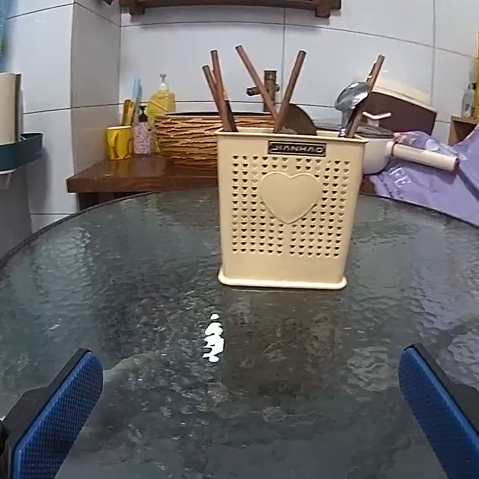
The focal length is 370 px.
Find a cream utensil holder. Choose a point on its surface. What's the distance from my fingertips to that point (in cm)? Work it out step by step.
Where the fingertips would meet: pixel (251, 338), depth ≈ 13.1 cm
Cream utensil holder: pixel (287, 191), depth ≈ 34.2 cm
Ahead = object depth − fingertip depth = 34.2 − 13.1 = 21.1 cm
Right of the fingertips ≈ 3.4 cm
Down from the fingertips ≈ -8.2 cm
Straight-line distance = √(ahead² + right² + down²) = √(21.1² + 3.4² + (-8.2)²) = 22.9 cm
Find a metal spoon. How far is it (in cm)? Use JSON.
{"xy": [354, 93], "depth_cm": 37.3}
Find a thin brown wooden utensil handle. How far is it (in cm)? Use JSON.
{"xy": [284, 107], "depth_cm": 35.0}
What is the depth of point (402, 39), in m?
1.176
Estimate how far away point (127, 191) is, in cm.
89.7
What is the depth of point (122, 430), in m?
0.201
